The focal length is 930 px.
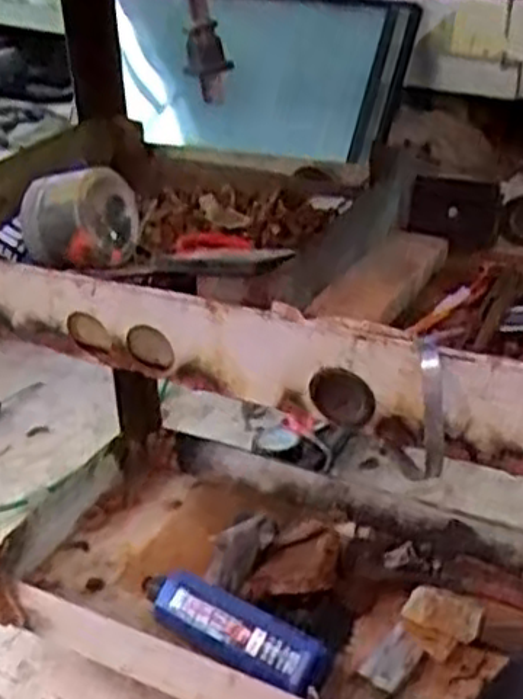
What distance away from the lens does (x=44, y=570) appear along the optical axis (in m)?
0.998

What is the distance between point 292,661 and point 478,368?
0.407 m

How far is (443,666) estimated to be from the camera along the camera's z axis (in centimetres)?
86.3

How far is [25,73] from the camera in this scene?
278.2 cm

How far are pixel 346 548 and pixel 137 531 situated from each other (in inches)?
9.82

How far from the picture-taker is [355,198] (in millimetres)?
868

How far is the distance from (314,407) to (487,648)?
0.406 m

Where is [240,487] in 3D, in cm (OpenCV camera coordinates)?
(-2.5, 16.1, 107.7)

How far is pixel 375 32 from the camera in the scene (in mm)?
1985

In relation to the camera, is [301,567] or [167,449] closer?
[301,567]

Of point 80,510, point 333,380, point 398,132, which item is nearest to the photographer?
point 333,380

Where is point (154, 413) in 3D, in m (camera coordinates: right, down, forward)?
(-0.127, 0.076, 1.096)

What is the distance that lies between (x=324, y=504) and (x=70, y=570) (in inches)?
11.48

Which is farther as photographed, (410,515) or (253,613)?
(410,515)

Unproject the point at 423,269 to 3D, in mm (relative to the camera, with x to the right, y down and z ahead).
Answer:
(129, -63, 752)

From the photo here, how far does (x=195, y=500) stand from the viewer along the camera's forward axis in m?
1.076

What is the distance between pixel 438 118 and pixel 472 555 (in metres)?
1.617

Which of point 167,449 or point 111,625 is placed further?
point 167,449

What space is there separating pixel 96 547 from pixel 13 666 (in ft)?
0.500

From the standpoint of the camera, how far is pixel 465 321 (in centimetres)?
68.9

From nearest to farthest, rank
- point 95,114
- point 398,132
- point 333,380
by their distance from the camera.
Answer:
1. point 333,380
2. point 95,114
3. point 398,132

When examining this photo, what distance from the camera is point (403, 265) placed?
2.498ft

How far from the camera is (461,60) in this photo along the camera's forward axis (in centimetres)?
206.7
